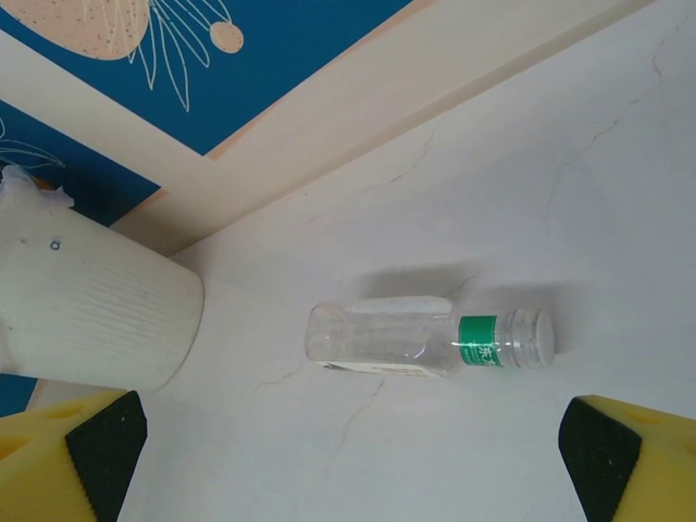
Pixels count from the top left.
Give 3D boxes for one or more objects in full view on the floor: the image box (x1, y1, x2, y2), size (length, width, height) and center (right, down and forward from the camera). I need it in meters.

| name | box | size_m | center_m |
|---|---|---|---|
| clear plastic bottle | [306, 297, 555, 376] | [0.199, 0.069, 0.064] | [0.061, 0.061, 0.351] |

